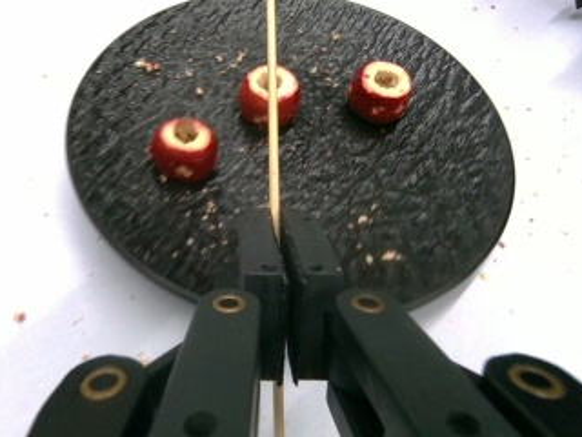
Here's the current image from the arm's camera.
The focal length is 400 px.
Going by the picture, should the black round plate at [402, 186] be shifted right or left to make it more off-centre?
right
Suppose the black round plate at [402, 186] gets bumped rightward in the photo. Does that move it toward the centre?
no
